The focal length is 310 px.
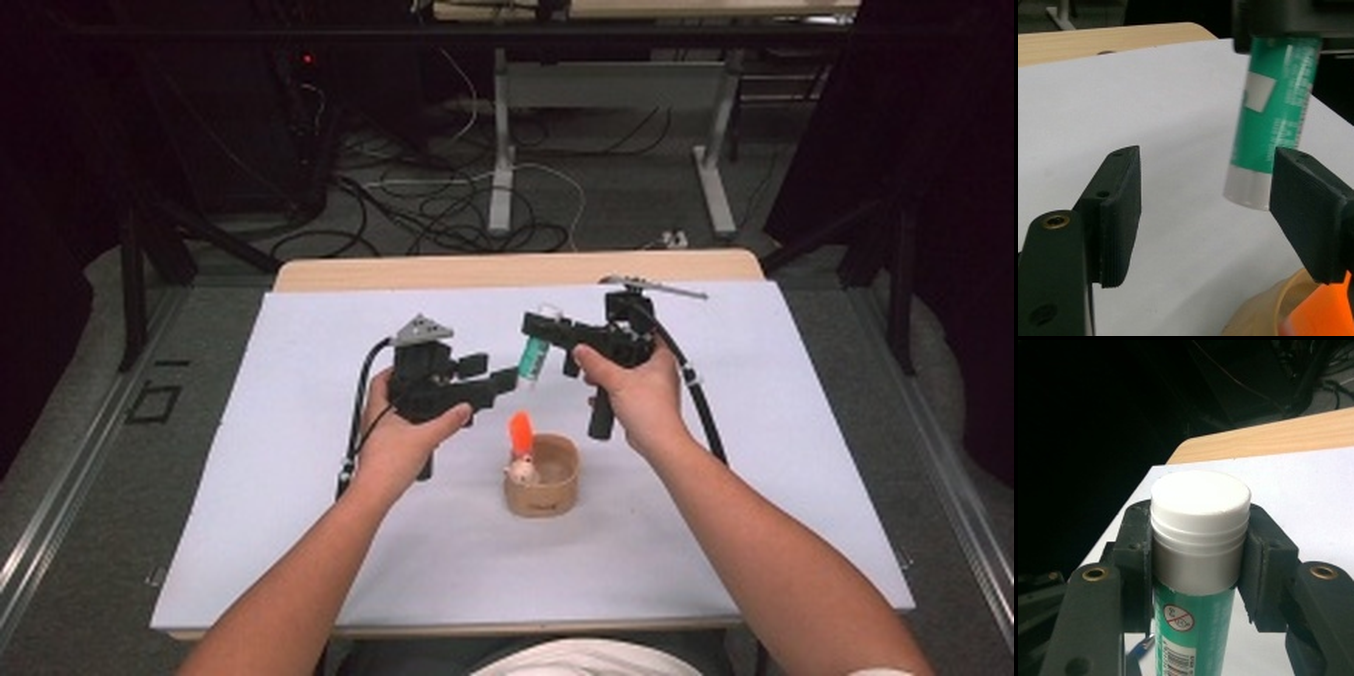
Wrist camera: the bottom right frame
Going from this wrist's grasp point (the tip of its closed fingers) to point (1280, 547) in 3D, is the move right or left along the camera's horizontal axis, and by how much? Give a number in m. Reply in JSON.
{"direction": "right", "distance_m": 0.022}

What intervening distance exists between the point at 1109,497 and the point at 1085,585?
4.109 feet

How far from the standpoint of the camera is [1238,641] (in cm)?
25.9

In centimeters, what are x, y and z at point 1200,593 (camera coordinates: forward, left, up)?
(8.5, -0.4, -2.4)

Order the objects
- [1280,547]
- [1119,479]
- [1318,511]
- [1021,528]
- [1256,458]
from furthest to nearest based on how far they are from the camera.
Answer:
[1119,479], [1021,528], [1256,458], [1318,511], [1280,547]

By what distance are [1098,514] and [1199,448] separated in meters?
0.781

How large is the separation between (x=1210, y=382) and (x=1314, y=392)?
1.744 feet

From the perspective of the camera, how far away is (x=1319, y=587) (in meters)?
0.067

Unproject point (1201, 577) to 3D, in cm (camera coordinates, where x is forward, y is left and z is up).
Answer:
(8.2, -0.4, -1.9)

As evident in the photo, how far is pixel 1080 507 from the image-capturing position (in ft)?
3.846

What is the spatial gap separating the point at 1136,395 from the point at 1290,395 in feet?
2.382

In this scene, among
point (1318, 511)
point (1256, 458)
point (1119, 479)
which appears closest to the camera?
point (1318, 511)

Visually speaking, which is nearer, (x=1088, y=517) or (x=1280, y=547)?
(x=1280, y=547)

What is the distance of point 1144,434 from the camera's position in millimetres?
1418

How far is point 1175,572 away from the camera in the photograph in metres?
0.083

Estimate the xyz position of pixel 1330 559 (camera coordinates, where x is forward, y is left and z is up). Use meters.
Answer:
(0.260, -0.120, -0.042)

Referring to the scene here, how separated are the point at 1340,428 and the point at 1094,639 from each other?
0.410 metres

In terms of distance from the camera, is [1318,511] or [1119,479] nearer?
[1318,511]

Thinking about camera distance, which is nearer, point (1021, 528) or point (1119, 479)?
point (1021, 528)

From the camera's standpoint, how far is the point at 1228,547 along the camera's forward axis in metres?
0.081

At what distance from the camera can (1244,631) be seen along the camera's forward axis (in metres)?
0.262

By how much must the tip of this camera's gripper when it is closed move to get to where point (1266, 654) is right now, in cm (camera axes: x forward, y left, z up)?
(12.6, -6.1, -10.7)

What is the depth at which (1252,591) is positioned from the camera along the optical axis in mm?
81

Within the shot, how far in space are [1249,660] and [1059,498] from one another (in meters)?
1.023

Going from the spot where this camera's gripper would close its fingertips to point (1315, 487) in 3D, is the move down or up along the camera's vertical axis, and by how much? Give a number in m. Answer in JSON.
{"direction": "up", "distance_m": 0.027}

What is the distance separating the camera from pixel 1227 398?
58.15 inches

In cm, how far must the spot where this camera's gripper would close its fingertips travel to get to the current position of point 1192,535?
3.5
